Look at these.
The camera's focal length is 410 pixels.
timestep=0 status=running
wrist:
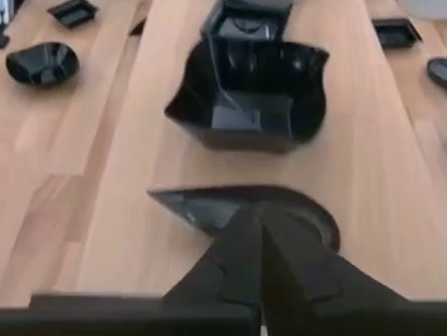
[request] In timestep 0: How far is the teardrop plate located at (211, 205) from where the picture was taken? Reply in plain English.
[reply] The depth is 21.0cm.
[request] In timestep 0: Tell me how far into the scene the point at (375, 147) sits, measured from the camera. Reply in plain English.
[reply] Roughly 25.9cm.
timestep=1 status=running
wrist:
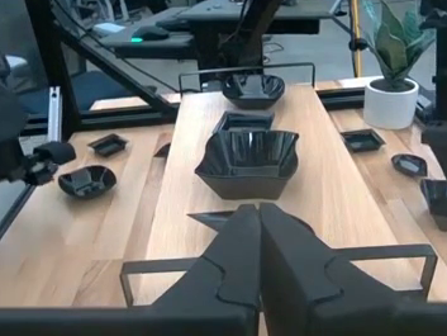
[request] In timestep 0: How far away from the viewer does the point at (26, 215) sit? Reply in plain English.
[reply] Its depth is about 40.7cm.
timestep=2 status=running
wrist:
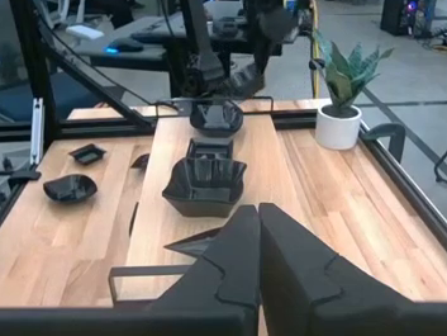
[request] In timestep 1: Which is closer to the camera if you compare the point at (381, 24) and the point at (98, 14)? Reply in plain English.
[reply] The closer one is the point at (381, 24).
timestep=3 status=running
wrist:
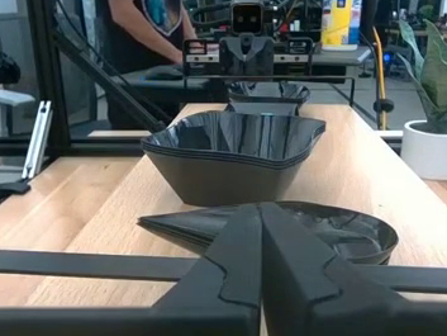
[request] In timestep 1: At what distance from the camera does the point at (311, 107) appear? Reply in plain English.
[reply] The camera is 54.3cm from the point at (311, 107).
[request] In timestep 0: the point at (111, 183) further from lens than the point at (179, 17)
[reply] no
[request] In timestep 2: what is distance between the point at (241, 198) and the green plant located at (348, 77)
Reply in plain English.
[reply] Around 44.7cm.
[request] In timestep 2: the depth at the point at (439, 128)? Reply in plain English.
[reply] I'd estimate 283.5cm.
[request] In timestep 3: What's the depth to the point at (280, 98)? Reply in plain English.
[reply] It's roughly 42.8cm from the lens.
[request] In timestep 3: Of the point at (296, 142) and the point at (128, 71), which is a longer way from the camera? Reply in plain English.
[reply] The point at (128, 71) is more distant.
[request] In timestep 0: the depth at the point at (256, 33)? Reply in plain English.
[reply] The point at (256, 33) sits about 32.6cm away.
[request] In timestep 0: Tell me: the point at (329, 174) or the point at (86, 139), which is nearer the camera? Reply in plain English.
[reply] The point at (329, 174) is closer.
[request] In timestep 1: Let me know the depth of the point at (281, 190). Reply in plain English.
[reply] 36.3cm from the camera.
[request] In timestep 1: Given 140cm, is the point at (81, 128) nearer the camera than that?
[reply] yes
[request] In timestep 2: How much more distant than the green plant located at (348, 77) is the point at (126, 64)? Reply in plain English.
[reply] Estimated 52.2cm.
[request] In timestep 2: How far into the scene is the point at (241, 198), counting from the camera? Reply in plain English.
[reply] 50.9cm or so.
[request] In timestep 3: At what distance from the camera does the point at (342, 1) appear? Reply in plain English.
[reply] Roughly 113.4cm.
